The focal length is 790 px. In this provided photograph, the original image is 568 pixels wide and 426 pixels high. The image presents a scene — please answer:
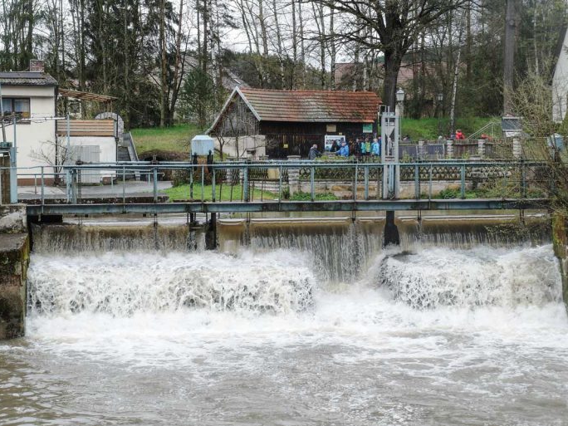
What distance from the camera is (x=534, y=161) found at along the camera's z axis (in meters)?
20.5

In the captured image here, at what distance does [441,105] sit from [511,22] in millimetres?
20490

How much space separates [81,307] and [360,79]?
35160 millimetres

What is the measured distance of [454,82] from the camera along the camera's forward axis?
51.1 m

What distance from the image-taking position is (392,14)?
104ft

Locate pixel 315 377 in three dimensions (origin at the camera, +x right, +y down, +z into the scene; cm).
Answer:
(58, 307, 1475)

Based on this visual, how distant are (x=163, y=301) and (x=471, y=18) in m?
42.8

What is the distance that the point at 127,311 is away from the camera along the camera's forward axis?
19.0 m

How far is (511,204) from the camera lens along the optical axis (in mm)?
21018

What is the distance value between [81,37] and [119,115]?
256 inches

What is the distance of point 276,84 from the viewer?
173ft

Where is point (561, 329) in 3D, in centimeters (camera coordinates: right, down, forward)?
(659, 276, 1879)

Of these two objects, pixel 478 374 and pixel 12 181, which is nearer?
pixel 478 374

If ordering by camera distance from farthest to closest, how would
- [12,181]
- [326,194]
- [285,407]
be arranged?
[326,194], [12,181], [285,407]

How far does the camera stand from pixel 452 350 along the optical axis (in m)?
16.7

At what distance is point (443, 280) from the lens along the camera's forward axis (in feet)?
65.5

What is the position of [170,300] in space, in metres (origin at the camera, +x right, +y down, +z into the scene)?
(-2.76, 2.13, 19.21)

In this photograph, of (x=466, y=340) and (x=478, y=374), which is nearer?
(x=478, y=374)

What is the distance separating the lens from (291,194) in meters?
25.4

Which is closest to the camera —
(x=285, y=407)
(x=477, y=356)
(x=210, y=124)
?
(x=285, y=407)

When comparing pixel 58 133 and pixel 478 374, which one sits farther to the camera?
pixel 58 133

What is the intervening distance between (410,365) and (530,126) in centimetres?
831

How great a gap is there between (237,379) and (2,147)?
1005cm
